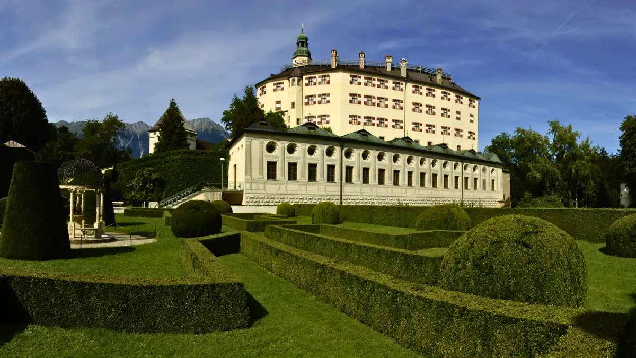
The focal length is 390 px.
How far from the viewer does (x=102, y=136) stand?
62188 millimetres

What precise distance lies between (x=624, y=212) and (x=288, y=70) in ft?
173

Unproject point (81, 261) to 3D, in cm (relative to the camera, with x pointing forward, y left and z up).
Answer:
(1120, 683, -238)

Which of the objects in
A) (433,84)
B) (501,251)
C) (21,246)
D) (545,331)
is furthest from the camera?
(433,84)

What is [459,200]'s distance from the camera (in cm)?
5044

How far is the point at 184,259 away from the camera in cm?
1173

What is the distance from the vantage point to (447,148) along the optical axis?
50.8 m

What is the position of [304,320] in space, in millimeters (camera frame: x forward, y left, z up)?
(6977, 244, -2542)

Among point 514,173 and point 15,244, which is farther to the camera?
point 514,173

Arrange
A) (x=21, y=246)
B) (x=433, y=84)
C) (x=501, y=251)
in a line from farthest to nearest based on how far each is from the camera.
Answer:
1. (x=433, y=84)
2. (x=21, y=246)
3. (x=501, y=251)

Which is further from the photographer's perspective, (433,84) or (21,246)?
(433,84)

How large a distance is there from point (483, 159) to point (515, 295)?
5270cm

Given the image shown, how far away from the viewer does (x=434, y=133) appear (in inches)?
2482

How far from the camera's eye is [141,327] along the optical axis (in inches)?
241

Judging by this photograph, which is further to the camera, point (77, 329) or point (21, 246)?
point (21, 246)

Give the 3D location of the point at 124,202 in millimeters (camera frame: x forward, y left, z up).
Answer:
(46469, 23205, -2865)

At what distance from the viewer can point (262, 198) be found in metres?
35.7

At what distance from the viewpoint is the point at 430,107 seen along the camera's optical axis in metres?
62.8

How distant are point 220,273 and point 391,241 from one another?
9.15 metres

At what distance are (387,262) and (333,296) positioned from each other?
2859mm

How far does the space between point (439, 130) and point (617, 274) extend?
55259 millimetres

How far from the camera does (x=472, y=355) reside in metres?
4.78

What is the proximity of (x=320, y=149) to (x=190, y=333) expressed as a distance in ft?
111
